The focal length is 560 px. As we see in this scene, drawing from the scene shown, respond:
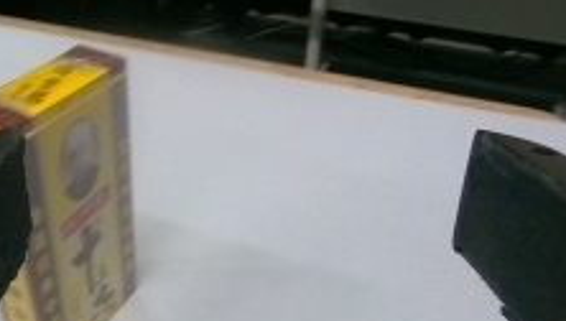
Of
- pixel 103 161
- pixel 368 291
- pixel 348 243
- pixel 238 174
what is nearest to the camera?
pixel 103 161

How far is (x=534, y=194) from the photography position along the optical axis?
0.280 feet

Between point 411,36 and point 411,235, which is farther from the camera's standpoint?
point 411,36

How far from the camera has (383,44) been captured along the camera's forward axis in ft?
7.03

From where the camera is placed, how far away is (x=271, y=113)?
412 mm

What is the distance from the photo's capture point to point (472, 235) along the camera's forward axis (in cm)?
10.0

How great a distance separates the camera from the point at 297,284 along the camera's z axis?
10.89 inches

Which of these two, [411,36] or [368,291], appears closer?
[368,291]

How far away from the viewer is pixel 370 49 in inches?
82.21

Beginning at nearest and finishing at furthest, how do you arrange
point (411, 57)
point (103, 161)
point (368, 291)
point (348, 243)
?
point (103, 161) < point (368, 291) < point (348, 243) < point (411, 57)

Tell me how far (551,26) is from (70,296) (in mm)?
1752

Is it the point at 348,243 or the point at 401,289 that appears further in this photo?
the point at 348,243

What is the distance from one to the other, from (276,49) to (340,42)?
0.28 metres

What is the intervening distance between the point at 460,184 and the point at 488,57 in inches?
74.53

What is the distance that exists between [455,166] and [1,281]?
0.34 m

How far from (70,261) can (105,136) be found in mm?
49

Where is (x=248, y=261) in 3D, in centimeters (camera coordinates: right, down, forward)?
(-1.8, 5.1, 28.5)

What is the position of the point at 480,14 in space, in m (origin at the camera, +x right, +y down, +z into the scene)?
(0.574, -0.437, 1.742)

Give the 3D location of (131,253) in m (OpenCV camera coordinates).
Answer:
(-0.068, 0.042, 0.242)

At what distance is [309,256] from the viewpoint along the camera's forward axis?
0.29 meters

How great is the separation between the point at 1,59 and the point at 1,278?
1.450ft

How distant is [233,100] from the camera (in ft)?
1.39

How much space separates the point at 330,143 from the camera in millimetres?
386
